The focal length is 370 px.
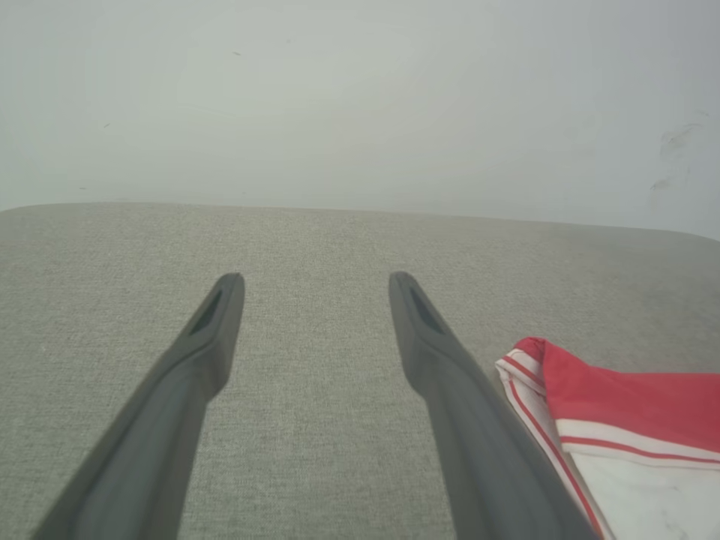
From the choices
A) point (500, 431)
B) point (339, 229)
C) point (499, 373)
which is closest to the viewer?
point (500, 431)

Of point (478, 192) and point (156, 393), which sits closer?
point (156, 393)

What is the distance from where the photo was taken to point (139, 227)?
0.374m

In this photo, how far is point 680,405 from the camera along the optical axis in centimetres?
26.2

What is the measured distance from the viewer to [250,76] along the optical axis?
21.45 inches

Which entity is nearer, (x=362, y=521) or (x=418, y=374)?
(x=418, y=374)

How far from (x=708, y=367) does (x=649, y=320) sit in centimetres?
5.5

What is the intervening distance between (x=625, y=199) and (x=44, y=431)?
3.229ft

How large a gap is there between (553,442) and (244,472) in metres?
0.176

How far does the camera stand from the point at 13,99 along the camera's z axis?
19.71 inches

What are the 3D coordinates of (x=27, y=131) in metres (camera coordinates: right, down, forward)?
(-0.532, -0.222, 0.529)

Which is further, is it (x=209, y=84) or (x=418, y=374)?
(x=209, y=84)

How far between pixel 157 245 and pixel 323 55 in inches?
15.47

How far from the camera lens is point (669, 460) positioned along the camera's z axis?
0.221 meters

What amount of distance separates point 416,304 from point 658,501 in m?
0.218

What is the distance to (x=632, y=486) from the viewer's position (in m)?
0.209

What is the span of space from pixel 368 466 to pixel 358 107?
54.6 centimetres

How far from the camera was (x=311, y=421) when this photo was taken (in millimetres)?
217

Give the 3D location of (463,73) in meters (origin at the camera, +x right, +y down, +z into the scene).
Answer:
(0.170, -0.321, 0.601)

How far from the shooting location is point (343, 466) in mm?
200

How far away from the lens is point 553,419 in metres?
0.236

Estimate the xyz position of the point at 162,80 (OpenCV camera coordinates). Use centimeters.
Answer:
(-30.0, -29.0, 52.6)

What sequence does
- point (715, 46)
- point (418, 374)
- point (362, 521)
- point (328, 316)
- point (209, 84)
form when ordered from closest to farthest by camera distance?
point (418, 374), point (362, 521), point (328, 316), point (209, 84), point (715, 46)
